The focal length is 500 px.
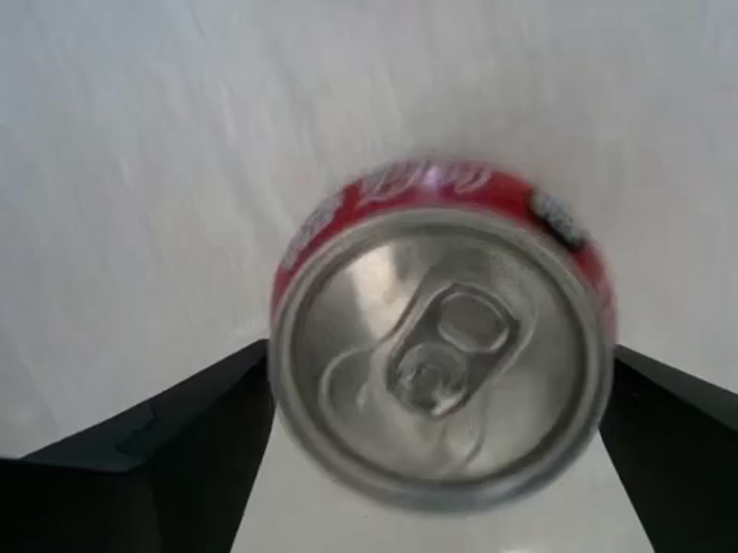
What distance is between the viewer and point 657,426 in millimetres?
78

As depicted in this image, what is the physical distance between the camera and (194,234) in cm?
20.8

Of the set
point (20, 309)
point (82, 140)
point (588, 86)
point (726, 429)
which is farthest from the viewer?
point (20, 309)

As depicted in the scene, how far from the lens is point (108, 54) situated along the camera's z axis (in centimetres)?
19.3

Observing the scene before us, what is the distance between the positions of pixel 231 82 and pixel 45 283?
0.124 m

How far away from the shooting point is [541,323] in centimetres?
7.8

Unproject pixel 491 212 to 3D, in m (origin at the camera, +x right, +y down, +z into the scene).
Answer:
(0.018, -0.009, 0.073)

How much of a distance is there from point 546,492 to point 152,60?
24.6 centimetres

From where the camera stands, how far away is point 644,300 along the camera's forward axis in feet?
0.644

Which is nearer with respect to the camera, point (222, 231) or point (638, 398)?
point (638, 398)

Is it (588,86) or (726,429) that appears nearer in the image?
(726,429)

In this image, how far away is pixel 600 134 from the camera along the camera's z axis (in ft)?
0.600

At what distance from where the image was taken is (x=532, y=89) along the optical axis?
7.14 inches

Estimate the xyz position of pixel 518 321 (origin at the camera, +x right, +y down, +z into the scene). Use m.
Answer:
(0.023, 0.007, 0.078)

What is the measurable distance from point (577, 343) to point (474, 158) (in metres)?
0.124

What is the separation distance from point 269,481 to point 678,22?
0.250 meters

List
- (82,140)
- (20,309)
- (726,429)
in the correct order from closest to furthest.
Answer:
(726,429) < (82,140) < (20,309)

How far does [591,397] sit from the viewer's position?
3.15 inches

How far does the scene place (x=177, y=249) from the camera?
21.1 centimetres

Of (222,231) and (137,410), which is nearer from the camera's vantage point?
(137,410)

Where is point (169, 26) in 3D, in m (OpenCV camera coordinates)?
(-0.076, -0.095, 0.189)

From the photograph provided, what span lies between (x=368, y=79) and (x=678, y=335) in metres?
0.159

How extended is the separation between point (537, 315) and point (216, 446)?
0.183 feet
